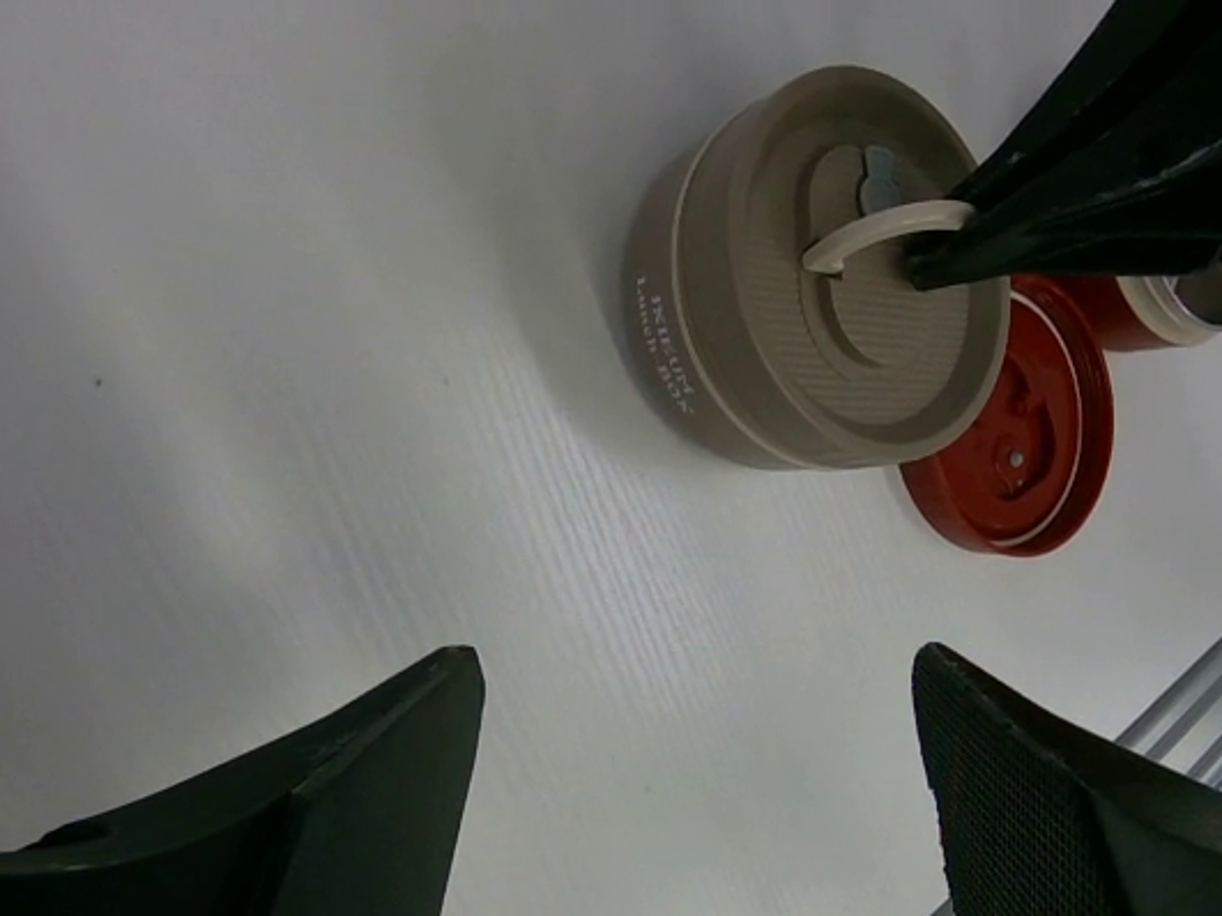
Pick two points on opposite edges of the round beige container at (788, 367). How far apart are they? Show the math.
True span ≈ 10.4 cm
Edges: (761, 101), (861, 465)
Span in pixels = √((861 - 761)² + (465 - 101)²) = 377 px
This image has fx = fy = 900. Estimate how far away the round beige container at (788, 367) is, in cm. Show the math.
Distance from the camera = focal length · true span / span in pixels = 900 · 10.4 / 377 = 24.8 cm
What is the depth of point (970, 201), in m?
0.242
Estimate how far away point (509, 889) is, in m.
0.276
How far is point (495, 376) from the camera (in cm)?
26.9
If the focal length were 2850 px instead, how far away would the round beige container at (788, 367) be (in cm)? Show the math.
Distance from the camera = focal length · true span / span in pixels = 2850 · 10.4 / 377 = 78.6 cm
